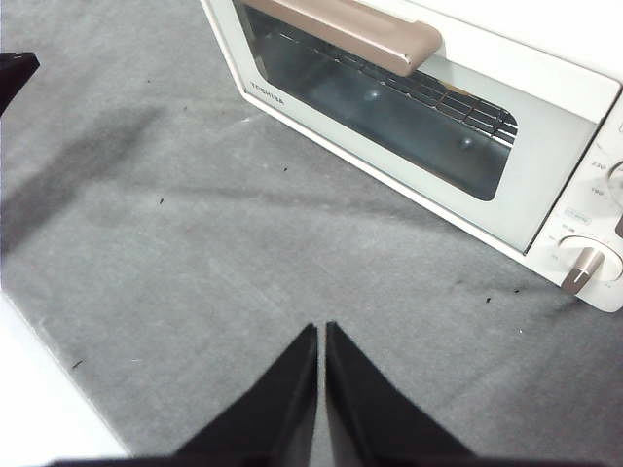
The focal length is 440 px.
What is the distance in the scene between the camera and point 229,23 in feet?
1.169

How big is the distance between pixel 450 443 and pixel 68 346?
38.7cm

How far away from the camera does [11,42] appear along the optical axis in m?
0.603

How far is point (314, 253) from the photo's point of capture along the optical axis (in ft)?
1.247

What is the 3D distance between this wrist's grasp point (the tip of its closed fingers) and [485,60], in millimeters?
158

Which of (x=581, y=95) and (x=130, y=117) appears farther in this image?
(x=130, y=117)

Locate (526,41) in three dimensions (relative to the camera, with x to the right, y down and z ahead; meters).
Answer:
(0.086, -0.080, 0.184)

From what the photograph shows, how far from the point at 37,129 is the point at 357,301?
1.390 ft

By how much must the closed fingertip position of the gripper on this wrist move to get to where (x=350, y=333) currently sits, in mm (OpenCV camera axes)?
(24, 49, 219)

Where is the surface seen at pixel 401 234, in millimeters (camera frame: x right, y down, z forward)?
(71, 2, 376)

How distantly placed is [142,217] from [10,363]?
0.164 metres

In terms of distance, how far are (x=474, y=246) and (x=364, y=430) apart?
0.314 meters

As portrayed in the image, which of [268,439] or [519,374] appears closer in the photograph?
[268,439]

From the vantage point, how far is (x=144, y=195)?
1.438 ft

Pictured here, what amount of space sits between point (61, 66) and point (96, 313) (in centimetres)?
35.6

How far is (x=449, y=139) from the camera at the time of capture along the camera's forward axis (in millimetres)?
396

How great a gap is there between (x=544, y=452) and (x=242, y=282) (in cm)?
25.2

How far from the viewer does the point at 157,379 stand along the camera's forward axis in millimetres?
348

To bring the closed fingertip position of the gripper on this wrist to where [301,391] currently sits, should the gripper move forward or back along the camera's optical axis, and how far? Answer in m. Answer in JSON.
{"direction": "back", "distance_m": 0.037}

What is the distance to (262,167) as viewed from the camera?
1.420 ft

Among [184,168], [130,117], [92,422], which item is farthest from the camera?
[130,117]

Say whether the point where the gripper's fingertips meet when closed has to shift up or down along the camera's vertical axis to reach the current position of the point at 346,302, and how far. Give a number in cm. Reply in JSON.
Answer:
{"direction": "down", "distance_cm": 2.7}

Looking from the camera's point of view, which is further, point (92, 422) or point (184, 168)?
point (184, 168)

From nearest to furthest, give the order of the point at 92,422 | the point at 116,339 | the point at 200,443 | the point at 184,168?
the point at 200,443 < the point at 92,422 < the point at 116,339 < the point at 184,168

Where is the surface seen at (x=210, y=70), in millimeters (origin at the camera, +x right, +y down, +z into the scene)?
(-126, -188, 513)

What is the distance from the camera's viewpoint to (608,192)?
21.5 centimetres

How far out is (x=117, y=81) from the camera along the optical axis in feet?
1.730
